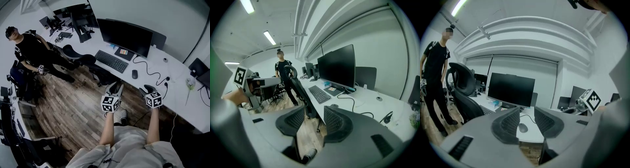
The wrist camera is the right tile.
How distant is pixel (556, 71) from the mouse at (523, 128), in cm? Best guess: 124.4 cm.
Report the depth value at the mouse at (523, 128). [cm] It's 30.5 cm away.
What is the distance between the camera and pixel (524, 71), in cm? 110.3 cm.
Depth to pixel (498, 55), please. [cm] About 114.9 cm.
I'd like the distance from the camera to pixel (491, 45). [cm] It's about 100.4 cm away.
